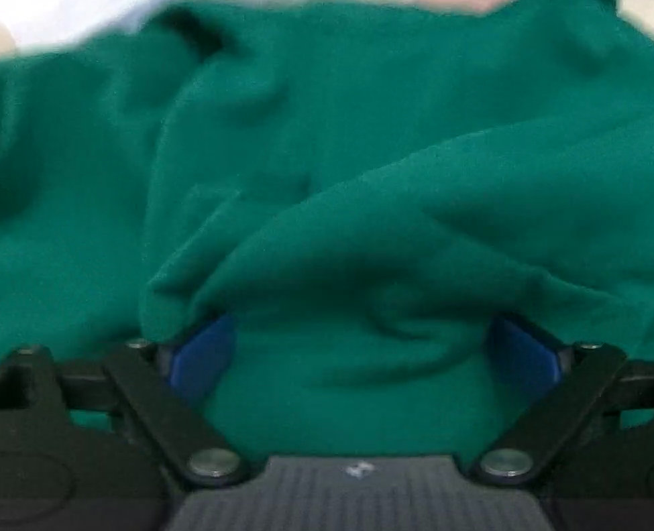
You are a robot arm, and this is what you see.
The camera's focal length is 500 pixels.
Which is the more distant of the point at 125,84 and the point at 516,240?
The point at 125,84.
Where along the depth axis is the point at 62,29, counting from the camera?
Around 434 millimeters.
Checking: how far is the point at 98,57 from my camera right now?
Around 271 millimeters.
